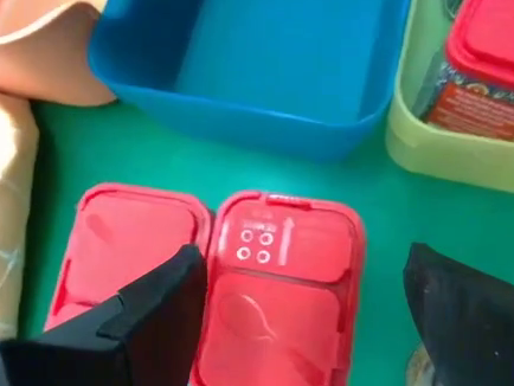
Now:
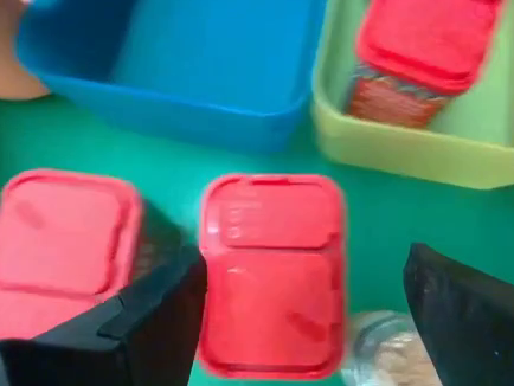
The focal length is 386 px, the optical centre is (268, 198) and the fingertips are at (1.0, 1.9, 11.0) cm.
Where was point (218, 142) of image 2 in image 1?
[282, 152]
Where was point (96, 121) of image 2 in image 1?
[161, 128]
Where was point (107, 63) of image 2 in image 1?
[172, 70]
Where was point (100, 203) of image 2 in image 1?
[169, 219]
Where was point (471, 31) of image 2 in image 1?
out of view
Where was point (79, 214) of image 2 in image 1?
[149, 230]
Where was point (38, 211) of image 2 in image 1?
[109, 225]
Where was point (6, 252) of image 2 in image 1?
[79, 265]
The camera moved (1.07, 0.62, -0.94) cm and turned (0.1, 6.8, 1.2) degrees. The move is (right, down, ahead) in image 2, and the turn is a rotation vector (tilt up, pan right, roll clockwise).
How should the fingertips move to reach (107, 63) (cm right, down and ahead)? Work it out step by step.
In image 1: (172, 70)
Lens distortion: small, but the parallax is too slight for a reliable depth
Estimated depth ≈ 22.1 cm
Right of the camera = (x − centre x) × depth ÷ focal length = (107 − 268) × 22.1 ÷ 386 = -9.2 cm
Down from the camera = (y − centre y) × depth ÷ focal length = (63 − 198) × 22.1 ÷ 386 = -7.7 cm
Offset = (right, down, depth) − fingertips = (-9.2, -7.7, 22.1) − (1.0, 1.9, 11.0) = (-10.2, -9.6, 11.1) cm
Between the fingers? no
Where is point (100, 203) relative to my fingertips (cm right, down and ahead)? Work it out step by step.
In image 1: (169, 219)
Lens distortion: small
With the camera's turn undone = (169, 219) rotated by (-0.1, -6.8, -1.2) degrees = (119, 223)
Parallax in y = 223 − 203 = 20 px
Pixels from centre = 223 − 198 = 25 px
Depth = (focal length × move down − pixels from centre × move ahead) ÷ parallax = (386 × 0.62 − 25 × (-0.94)) ÷ 20 = (239.32 − (-23.5)) ÷ 20 = 262.82 ÷ 20 = 13.1 cm
Right of the camera = (x − centre x) × depth ÷ focal length = (100 − 268) × 13.1 ÷ 386 = -5.7 cm
Down from the camera = (y − centre y) × depth ÷ focal length = (203 − 198) × 13.1 ÷ 386 = 0.2 cm
Offset = (right, down, depth) − fingertips = (-5.7, 0.2, 13.1) − (1.0, 1.9, 11.0) = (-6.7, -1.7, 2.1) cm
Between the fingers? no
